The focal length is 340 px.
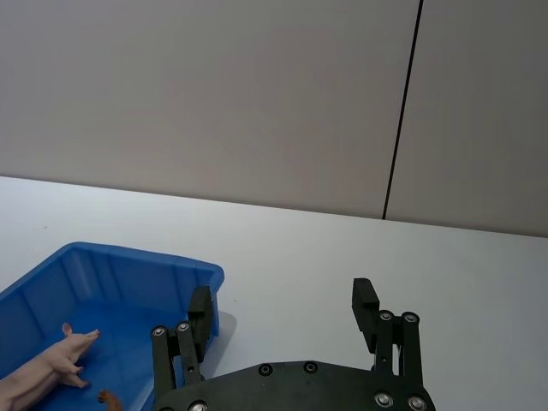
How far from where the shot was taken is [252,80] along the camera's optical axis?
1.580 ft

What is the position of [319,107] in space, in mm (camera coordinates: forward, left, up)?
(476, -66, 139)

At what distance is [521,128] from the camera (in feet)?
1.386

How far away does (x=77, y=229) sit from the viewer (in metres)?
0.511

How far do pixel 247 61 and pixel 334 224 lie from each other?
0.882ft

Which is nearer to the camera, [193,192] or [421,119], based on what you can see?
[421,119]

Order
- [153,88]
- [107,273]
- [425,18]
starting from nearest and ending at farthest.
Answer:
[107,273], [425,18], [153,88]

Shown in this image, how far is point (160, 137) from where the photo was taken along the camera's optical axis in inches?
21.99

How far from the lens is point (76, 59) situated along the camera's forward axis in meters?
0.524

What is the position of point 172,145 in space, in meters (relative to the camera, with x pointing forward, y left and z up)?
(0.561, 0.167, 0.101)

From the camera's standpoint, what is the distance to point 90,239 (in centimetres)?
48.8

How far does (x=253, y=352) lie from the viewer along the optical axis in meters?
0.322

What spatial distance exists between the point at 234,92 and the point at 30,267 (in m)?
0.364

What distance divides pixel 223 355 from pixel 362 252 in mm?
233

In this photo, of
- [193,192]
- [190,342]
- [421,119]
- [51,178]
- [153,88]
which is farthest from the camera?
[51,178]

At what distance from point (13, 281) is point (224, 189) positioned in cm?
31.7

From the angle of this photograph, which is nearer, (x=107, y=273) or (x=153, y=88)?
(x=107, y=273)

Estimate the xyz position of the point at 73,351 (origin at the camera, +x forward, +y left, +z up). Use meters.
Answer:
(0.291, 0.174, -0.127)

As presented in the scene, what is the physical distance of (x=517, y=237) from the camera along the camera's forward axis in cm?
48.2

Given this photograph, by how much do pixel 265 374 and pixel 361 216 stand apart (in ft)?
1.494

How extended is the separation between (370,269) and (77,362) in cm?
33.2

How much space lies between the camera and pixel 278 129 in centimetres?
50.8
